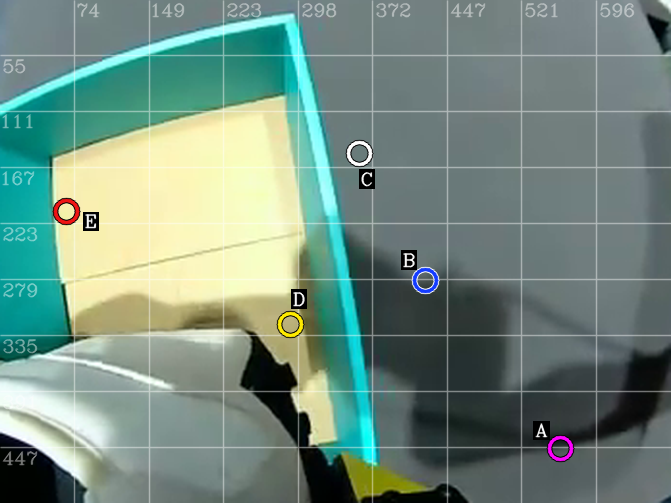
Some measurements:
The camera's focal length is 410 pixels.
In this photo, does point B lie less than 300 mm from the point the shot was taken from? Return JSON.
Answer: {"result": false}
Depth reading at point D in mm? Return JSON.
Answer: {"result_mm": 380}
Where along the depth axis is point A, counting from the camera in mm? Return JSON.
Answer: {"result_mm": 407}
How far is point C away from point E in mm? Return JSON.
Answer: {"result_mm": 311}
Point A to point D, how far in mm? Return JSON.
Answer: {"result_mm": 367}
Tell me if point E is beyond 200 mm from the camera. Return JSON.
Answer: {"result": true}
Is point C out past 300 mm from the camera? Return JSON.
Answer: {"result": true}
